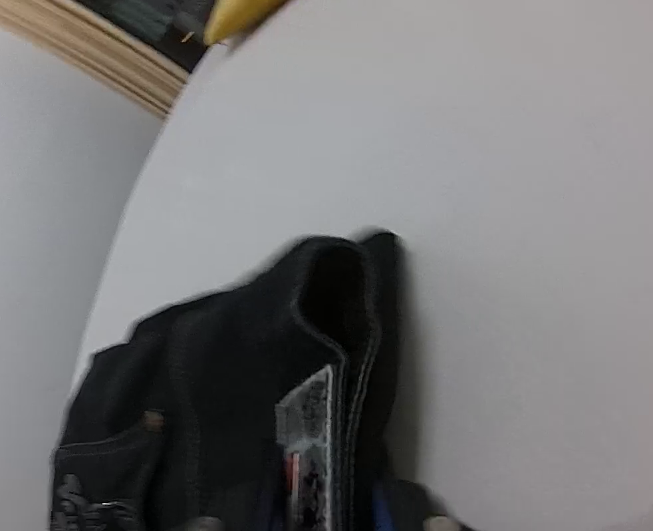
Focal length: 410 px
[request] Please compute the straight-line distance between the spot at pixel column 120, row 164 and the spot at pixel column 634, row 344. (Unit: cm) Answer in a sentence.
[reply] Measured point to point, the spot at pixel column 120, row 164 and the spot at pixel column 634, row 344 are 191.1cm apart.
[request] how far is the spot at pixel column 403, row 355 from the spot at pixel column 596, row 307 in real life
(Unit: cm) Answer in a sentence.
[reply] The actual distance between the spot at pixel column 596, row 307 and the spot at pixel column 403, row 355 is close to 6.8cm.
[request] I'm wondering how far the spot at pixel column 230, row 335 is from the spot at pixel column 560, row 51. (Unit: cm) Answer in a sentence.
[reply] The spot at pixel column 560, row 51 and the spot at pixel column 230, row 335 sit about 21.2cm from each other.
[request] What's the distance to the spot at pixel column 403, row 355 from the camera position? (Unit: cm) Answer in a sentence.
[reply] From the look of it, the spot at pixel column 403, row 355 is 13.9cm from the camera.
